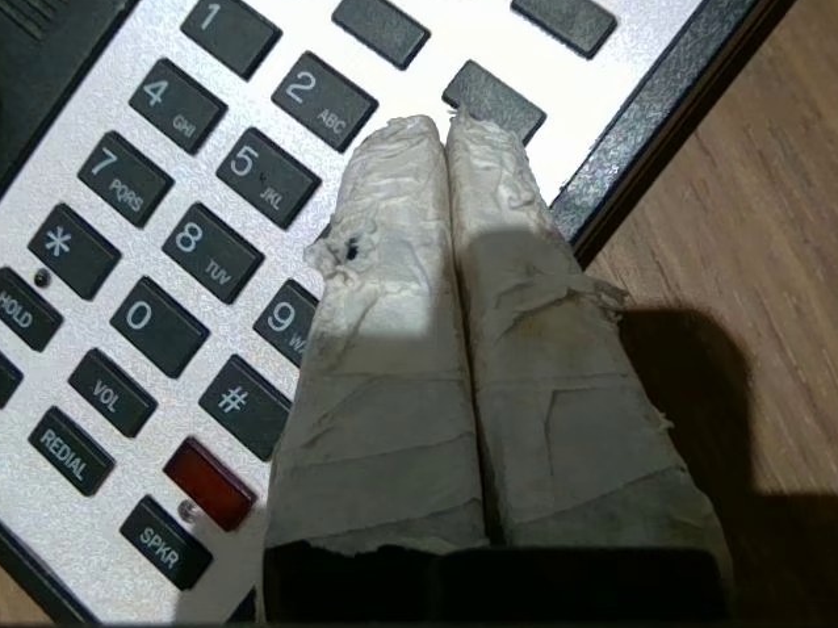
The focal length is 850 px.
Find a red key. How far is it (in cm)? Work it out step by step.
Position in the image: (222, 495)
Edge pixels: (174, 452), (245, 517)
Span in pixels = √((245 - 174)² + (517 - 452)²) = 96 px
Physical span ≈ 1.5 cm
Distance = focal length · physical span / span in pixels = 850 · 1.5 / 96 = 13.3 cm
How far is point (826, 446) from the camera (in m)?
0.159
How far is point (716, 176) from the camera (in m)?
0.169
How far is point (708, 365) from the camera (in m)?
0.165
